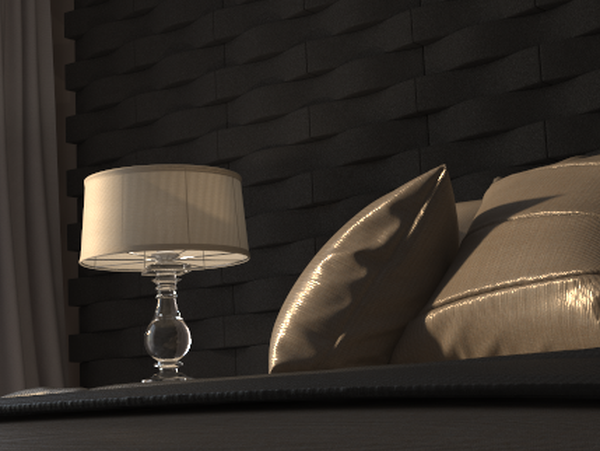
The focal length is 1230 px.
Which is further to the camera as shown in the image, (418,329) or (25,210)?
(25,210)

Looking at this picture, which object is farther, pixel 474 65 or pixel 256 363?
pixel 256 363

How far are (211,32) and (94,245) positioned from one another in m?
1.07

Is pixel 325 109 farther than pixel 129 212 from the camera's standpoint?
Yes

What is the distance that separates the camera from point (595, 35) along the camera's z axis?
3090mm

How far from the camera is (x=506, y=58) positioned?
3253 mm

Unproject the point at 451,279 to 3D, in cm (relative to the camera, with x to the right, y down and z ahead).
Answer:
(25, 9, 206)

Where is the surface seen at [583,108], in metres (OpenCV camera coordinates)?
(0.71, -0.29, 3.08)

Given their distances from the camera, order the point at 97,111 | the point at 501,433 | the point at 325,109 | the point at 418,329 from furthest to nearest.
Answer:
1. the point at 97,111
2. the point at 325,109
3. the point at 418,329
4. the point at 501,433

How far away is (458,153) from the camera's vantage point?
3.34 metres

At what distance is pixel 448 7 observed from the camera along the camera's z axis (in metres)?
3.40

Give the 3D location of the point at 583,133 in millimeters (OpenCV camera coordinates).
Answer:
(710, -229, 3075)

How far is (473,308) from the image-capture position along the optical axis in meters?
1.98

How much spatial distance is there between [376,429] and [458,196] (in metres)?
2.46

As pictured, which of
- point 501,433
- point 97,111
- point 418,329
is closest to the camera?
point 501,433

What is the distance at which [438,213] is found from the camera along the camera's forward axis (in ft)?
6.88

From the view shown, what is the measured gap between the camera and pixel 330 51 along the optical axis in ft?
12.0

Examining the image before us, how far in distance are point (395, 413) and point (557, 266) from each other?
98 cm

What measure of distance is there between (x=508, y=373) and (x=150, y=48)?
134 inches

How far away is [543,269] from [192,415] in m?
0.91

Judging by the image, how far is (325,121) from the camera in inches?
144

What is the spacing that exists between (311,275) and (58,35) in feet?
9.37

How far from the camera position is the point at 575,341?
1826 millimetres
